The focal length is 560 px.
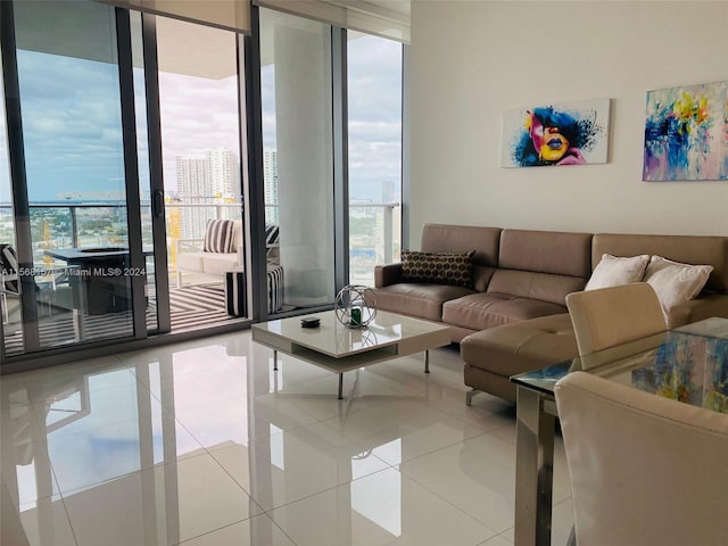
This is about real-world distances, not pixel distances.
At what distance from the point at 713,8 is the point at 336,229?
11.7 feet

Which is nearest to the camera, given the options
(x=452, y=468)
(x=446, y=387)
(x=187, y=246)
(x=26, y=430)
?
(x=452, y=468)

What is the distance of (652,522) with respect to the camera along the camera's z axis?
92 centimetres

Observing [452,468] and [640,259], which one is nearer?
[452,468]

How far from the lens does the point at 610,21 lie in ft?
12.9

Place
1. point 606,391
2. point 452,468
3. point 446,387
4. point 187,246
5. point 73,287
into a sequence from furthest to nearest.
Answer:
1. point 187,246
2. point 73,287
3. point 446,387
4. point 452,468
5. point 606,391

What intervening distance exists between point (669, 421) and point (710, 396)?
61 cm

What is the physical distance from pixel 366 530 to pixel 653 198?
3.06 meters

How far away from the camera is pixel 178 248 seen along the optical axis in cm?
690

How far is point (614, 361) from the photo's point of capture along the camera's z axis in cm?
161

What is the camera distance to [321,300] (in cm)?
574

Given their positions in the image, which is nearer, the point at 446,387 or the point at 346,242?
the point at 446,387

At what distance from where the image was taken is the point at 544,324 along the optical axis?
3.13 metres

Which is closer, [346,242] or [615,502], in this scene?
[615,502]

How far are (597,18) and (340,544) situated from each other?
3884mm

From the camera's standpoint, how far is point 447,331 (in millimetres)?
3445

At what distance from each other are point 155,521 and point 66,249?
8.70 feet

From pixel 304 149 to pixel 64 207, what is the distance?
225 cm

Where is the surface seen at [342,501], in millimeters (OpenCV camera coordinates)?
(-83, 896, 2184)

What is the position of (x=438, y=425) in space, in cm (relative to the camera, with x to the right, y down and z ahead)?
(38, 79, 286)

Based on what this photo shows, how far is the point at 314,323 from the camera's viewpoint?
3557 millimetres

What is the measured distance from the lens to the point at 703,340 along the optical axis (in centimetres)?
187

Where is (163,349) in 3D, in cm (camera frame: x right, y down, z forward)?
(-158, 60, 438)
